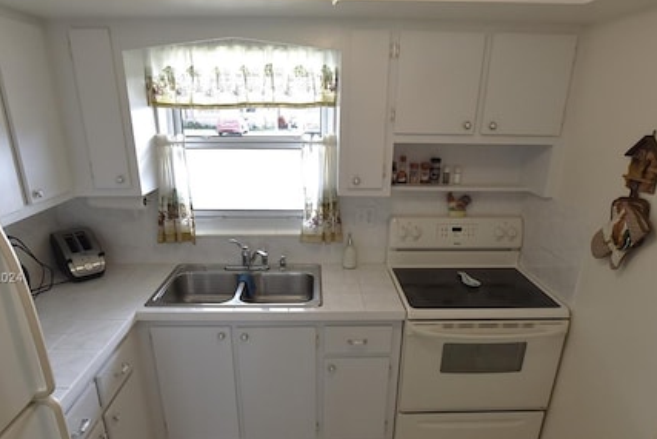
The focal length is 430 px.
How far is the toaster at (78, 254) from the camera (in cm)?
233.4
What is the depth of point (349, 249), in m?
2.523
